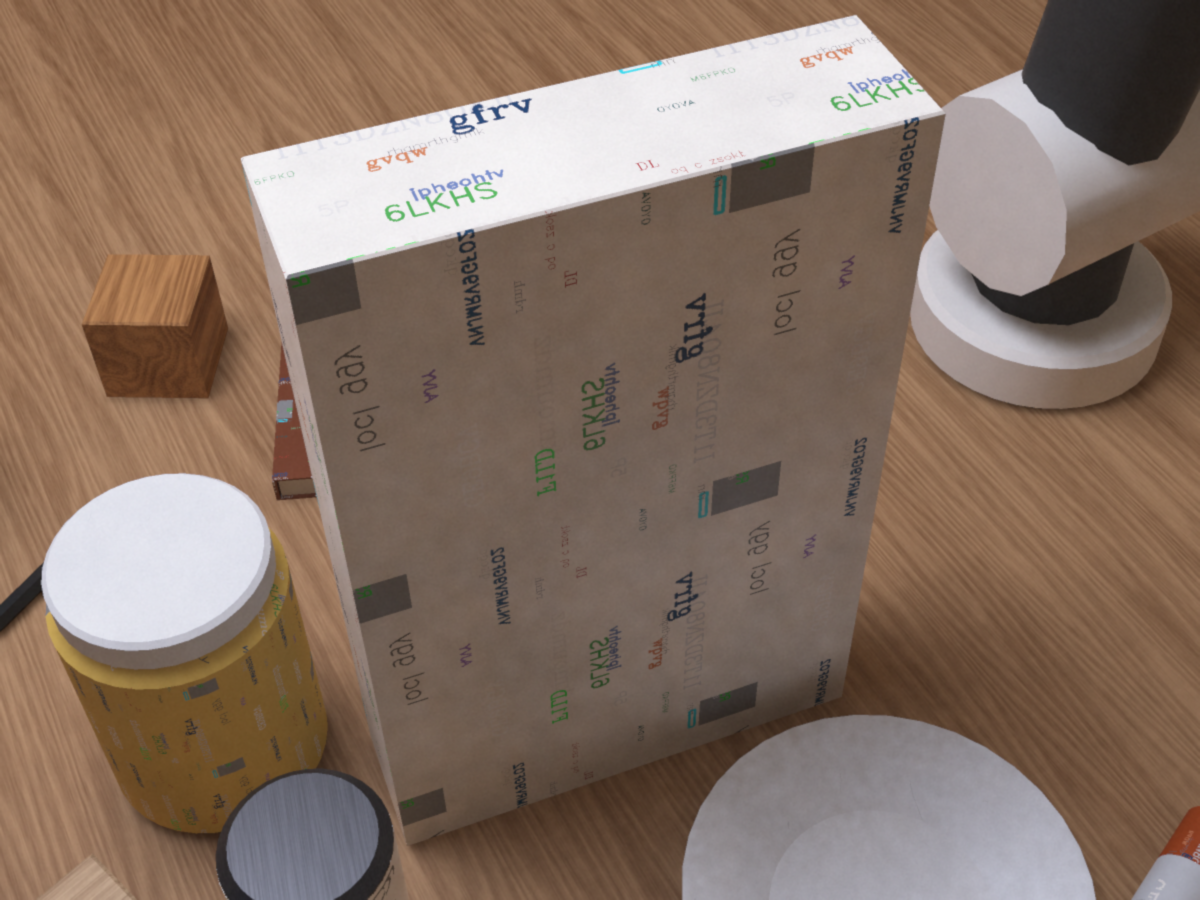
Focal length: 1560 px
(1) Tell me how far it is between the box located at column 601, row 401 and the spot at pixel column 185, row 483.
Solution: 7.3 inches
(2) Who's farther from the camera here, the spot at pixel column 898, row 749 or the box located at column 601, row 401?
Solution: the spot at pixel column 898, row 749
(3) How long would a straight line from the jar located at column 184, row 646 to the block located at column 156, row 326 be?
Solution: 10.1 inches
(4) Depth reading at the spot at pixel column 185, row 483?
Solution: 22.6 inches
